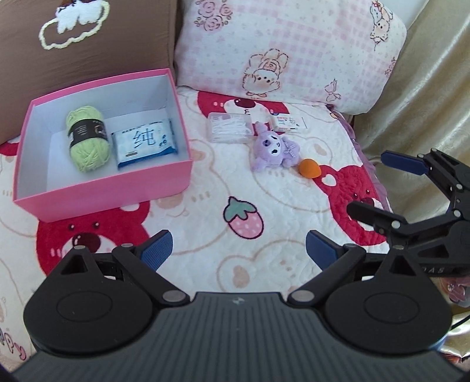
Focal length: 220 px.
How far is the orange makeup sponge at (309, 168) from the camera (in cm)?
45.1
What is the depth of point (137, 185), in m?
0.29
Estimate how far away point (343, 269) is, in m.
0.07
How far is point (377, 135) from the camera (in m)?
0.76
